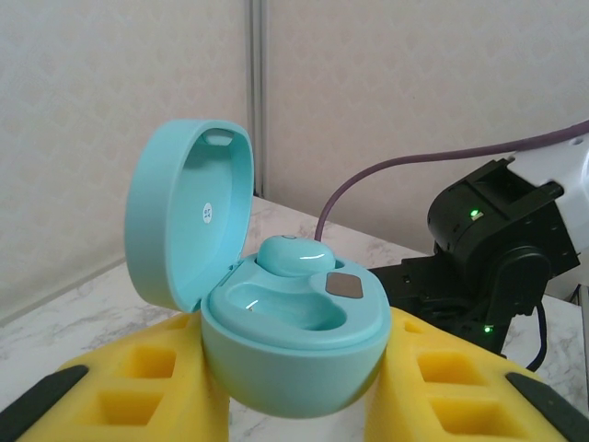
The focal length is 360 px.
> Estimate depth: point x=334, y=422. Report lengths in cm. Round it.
40 cm
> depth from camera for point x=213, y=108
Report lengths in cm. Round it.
77 cm
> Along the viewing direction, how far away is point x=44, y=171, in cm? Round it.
53 cm
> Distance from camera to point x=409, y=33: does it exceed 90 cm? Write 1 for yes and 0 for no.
0
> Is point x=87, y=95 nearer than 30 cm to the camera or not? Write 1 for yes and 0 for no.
0
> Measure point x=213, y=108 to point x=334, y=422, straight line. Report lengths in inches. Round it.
25 in
